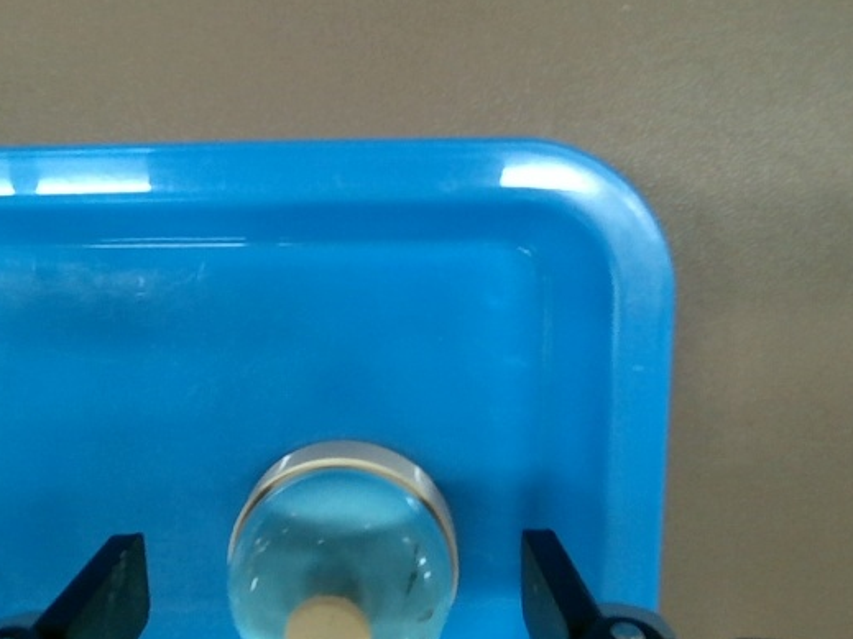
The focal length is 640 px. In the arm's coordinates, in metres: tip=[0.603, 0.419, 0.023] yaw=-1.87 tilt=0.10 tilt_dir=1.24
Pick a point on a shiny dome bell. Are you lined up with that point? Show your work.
Shiny dome bell: at (344, 569)
Spot straight below the gripper: (333, 542)
Error right in the picture ≈ 0.004 m
Error up in the picture ≈ 0.001 m
Picture right, in the arm's axes = (cos(yaw), sin(yaw)) = (cos(-1.87), sin(-1.87)) = (-0.295, -0.956)
Picture up, in the arm's axes = (-sin(yaw), cos(yaw)) = (0.956, -0.295)
Move = error right × picture right + error up × picture up = 0.004 × (-0.295, -0.956) + 0.001 × (0.956, -0.295) = (0.000, -0.004) m
Target = tip + move = (0.603, 0.419) + (0.000, -0.004) = (0.603, 0.415) m
Distance to move = √(0.000² + (-0.004)²) = 0.004 m
Lined up (within 0.02 m)? 0.004 < 0.02, so yes
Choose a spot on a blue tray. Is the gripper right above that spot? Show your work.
Blue tray: at (173, 326)
Spot straight below the gripper: (333, 542)
Error right in the picture ≈ -0.048 m
Error up in the picture ≈ 0.054 m
Picture right, in the arm's axes = (cos(yaw), sin(yaw)) = (cos(-1.87), sin(-1.87)) = (-0.295, -0.956)
Picture up, in the arm's axes = (-sin(yaw), cos(yaw)) = (0.956, -0.295)
Move = error right × picture right + error up × picture up = -0.048 × (-0.295, -0.956) + 0.054 × (0.956, -0.295) = (0.066, 0.030) m
Target = tip + move = (0.603, 0.419) + (0.066, 0.030) = (0.669, 0.449) m
Distance to move = √(0.066² + 0.030²) = 0.072 m
Lined up (within 0.02 m)? 0.072 ≥ 0.02, so no
